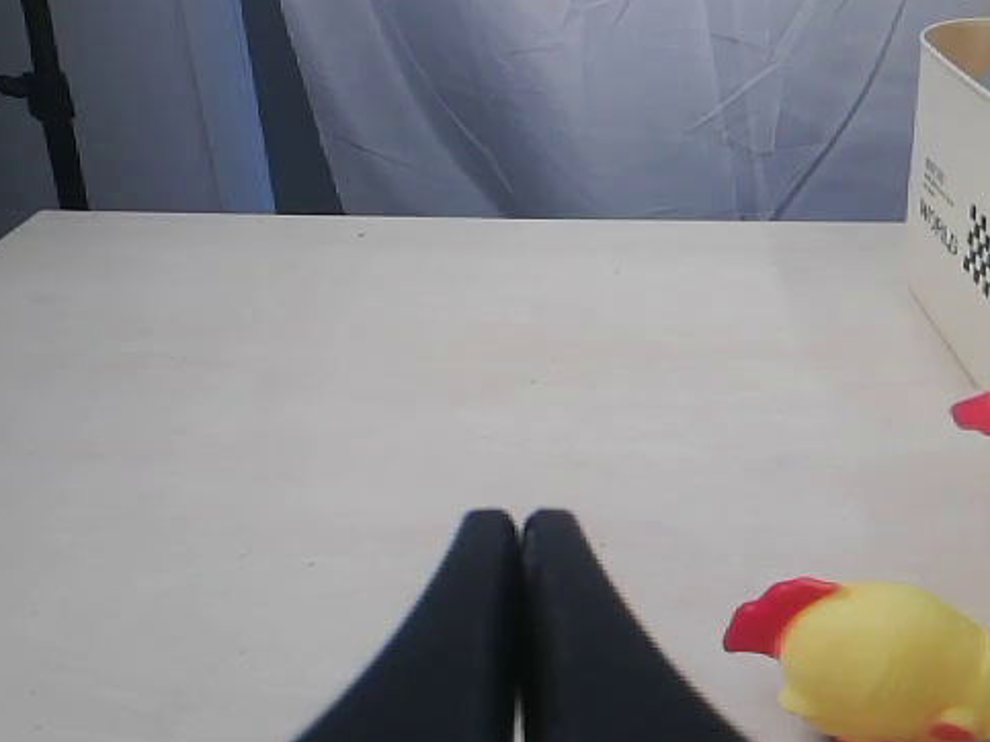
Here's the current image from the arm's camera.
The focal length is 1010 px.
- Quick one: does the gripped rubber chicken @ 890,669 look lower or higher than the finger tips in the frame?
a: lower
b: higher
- a
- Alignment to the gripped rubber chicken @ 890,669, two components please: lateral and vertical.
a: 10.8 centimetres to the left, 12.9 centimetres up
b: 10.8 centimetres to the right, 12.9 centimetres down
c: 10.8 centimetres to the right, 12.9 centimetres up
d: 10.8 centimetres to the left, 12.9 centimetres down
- b
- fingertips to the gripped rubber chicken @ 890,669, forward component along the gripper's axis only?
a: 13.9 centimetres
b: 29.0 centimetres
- a
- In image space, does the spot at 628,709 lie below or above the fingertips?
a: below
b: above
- a
